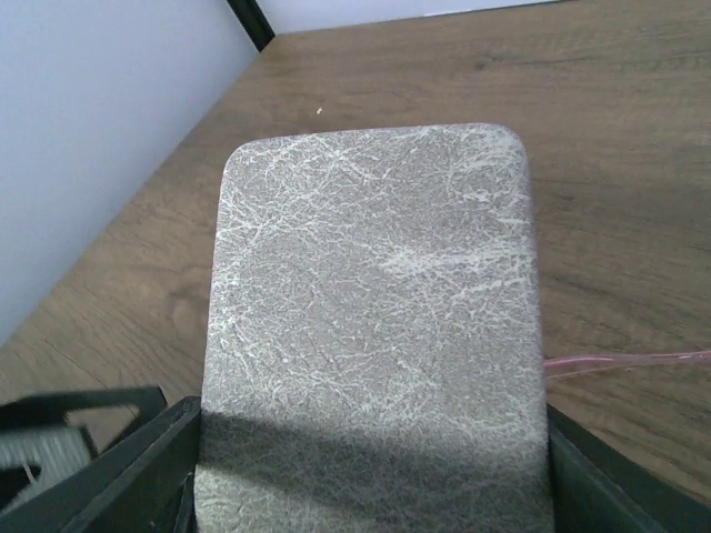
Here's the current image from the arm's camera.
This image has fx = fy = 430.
How far back is the sunglasses at (628, 361) relative to the case at (372, 311), as seen by the camera, in inches? Leave out the unit.
Answer: 5.6
Between the sunglasses at (628, 361) and pixel (302, 504), how far is it, in inches? Leave out the unit.
Answer: 8.3
Measured from the camera, is pixel (180, 475) farther than pixel (701, 134)?
Answer: No.
